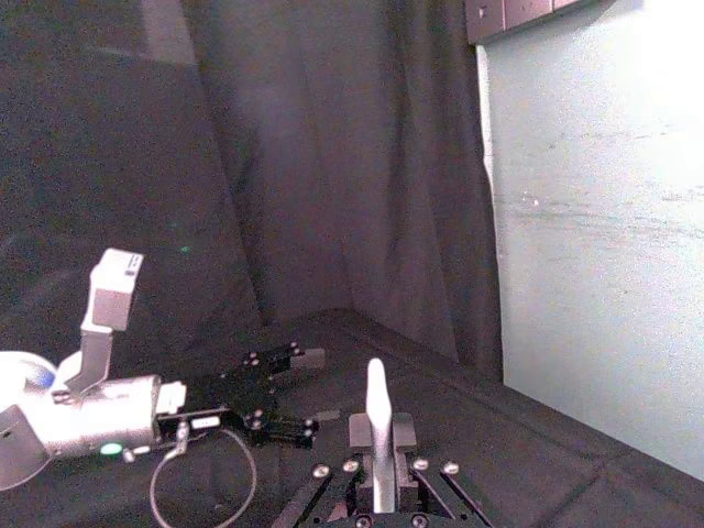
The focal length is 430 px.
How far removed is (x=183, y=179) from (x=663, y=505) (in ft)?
2.438

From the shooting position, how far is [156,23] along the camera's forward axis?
66.6 centimetres

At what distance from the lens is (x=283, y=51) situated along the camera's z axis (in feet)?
2.449

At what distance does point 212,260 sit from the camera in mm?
787

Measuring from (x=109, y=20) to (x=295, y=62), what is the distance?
28.8 centimetres

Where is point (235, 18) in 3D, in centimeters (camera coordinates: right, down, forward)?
(-19.0, -40.7, 70.8)

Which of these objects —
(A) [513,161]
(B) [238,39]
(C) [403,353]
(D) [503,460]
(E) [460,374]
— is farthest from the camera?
(A) [513,161]

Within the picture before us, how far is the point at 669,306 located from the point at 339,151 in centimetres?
59.4

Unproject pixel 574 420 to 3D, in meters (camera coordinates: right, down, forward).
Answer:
(0.237, 0.166, 0.455)

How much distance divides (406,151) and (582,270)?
38.2cm

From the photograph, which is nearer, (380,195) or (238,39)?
(238,39)

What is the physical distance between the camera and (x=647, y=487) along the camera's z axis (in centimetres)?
36.3

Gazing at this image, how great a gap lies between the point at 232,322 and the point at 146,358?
161mm

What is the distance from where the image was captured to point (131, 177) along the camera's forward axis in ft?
2.305

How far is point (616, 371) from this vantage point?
72.7cm

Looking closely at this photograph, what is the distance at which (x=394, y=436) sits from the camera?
0.144 meters

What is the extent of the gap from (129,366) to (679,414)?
0.904m

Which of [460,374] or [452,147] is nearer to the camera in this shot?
[460,374]

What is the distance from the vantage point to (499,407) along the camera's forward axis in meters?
0.499

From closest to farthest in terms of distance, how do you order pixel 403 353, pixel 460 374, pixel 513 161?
pixel 460 374
pixel 403 353
pixel 513 161

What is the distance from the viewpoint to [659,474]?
37.3 cm

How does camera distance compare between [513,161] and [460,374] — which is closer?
[460,374]

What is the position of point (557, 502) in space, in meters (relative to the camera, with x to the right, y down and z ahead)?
(0.176, 0.203, 0.367)
